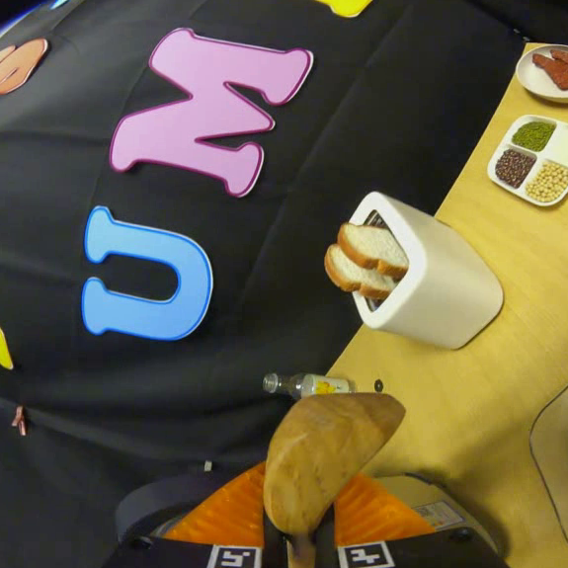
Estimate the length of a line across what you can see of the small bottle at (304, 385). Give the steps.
True span ≈ 18.1 cm
Endpoints: (263, 385), (353, 387)
Span in pixels = √((353 − 263)² + (387 − 385)²) = 90 px
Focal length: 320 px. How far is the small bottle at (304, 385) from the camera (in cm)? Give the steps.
Depth = focal length × true span / span in pixels = 320 × 18.1 / 90 = 64.4 cm
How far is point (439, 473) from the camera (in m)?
0.375
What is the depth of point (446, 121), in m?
0.456
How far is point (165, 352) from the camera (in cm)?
70.1
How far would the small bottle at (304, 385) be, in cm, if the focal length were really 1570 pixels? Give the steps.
Depth = focal length × true span / span in pixels = 1570 × 18.1 / 90 = 315.7 cm
